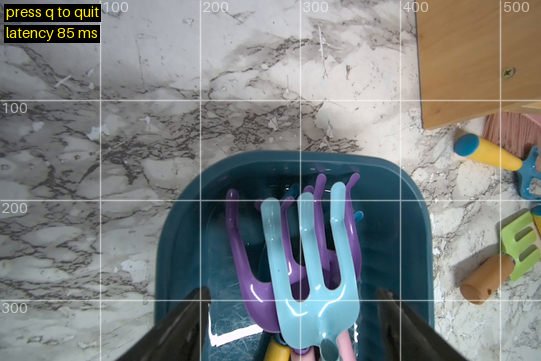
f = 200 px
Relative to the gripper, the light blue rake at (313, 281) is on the right.
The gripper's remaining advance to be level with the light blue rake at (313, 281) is 0.8 in.
